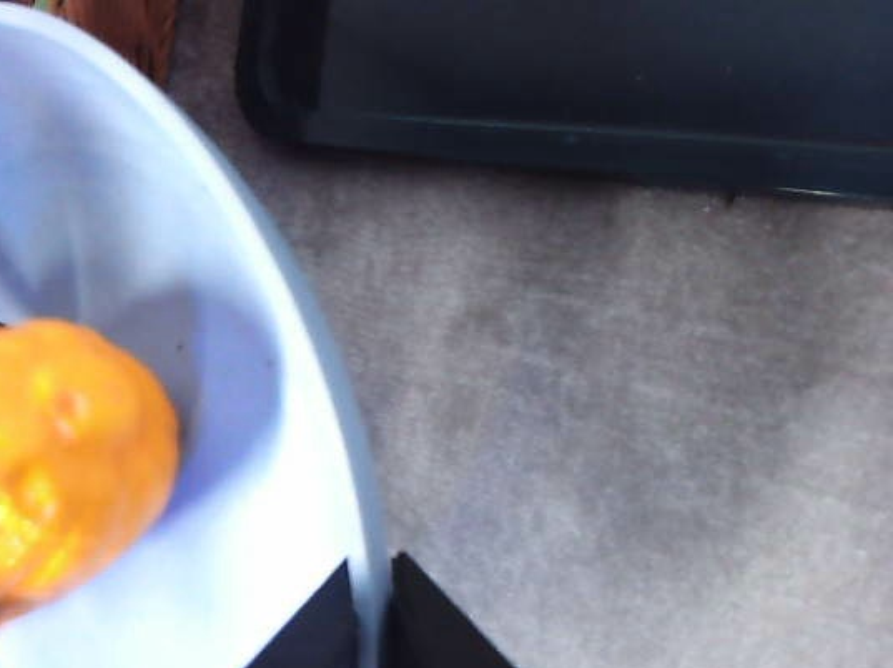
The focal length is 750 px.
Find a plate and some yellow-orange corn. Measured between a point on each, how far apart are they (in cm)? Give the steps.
Plate: at (246, 550), depth ~ 13.7 cm
Yellow-orange corn: at (14, 467), depth ~ 11.6 cm
Difference in the image plane ~ 3.7 cm
Depth difference = 13.7 - 11.6 = 2.1 cm
Straight-line distance = sqrt(difference in the image plane**2 + depth difference**2) = sqrt(3.7**2 + 2.1**2) = 4.3 cm
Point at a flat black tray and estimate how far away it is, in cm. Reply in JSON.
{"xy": [577, 85], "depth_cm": 18.6}
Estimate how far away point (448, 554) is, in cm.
21.8
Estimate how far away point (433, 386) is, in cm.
21.9
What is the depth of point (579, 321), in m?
0.191
